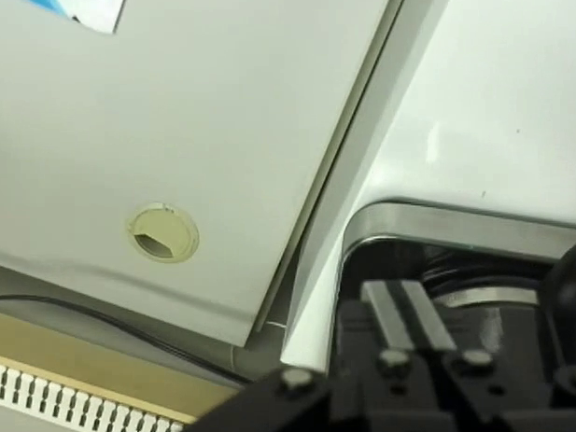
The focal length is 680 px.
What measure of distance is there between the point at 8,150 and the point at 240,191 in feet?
0.747

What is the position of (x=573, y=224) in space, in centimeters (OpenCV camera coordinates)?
(18.7, 0.6, 45.5)

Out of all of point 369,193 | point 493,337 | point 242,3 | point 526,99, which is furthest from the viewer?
point 242,3

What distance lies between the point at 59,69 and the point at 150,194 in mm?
140

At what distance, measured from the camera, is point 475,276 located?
0.414 meters

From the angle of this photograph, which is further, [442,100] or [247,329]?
[247,329]

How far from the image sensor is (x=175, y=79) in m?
0.594

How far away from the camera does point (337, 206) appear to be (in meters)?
0.538

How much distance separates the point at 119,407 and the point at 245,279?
18.0cm

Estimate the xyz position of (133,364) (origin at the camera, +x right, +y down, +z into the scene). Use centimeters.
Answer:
(-15.1, 14.5, 65.5)

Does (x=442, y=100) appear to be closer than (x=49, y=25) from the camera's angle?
Yes

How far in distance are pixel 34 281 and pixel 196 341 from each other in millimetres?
193

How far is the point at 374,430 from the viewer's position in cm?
10.2

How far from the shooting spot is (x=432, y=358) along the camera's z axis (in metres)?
0.135

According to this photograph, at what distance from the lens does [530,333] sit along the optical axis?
1.228 feet

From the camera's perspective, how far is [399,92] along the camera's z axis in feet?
1.446

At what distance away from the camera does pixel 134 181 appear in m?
0.659

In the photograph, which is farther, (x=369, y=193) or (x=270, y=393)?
(x=369, y=193)

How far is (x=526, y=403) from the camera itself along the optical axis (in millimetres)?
116

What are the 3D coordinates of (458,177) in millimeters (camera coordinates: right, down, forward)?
(111, -25, 451)

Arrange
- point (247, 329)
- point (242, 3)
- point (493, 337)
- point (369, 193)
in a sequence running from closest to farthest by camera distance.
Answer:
point (493, 337), point (369, 193), point (242, 3), point (247, 329)

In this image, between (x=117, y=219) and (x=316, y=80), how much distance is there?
0.824 feet

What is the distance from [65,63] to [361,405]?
54.7 cm
